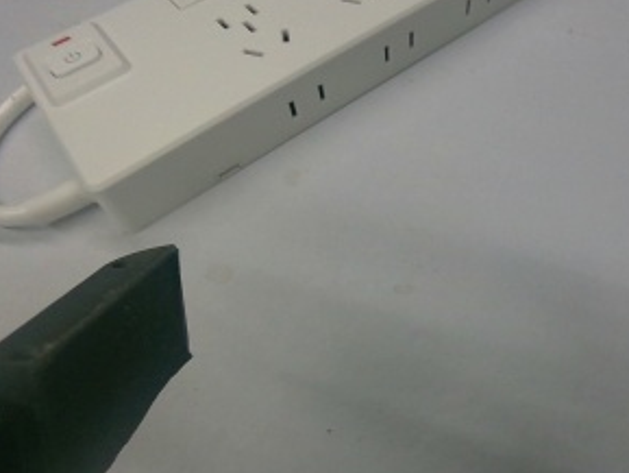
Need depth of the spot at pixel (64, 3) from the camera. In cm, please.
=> around 25.6 centimeters
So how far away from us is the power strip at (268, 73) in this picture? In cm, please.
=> around 16.5 centimeters
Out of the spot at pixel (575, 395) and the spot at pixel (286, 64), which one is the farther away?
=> the spot at pixel (286, 64)
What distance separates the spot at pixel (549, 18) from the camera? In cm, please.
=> around 19.5 centimeters
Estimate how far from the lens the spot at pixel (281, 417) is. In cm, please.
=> around 12.8 centimeters
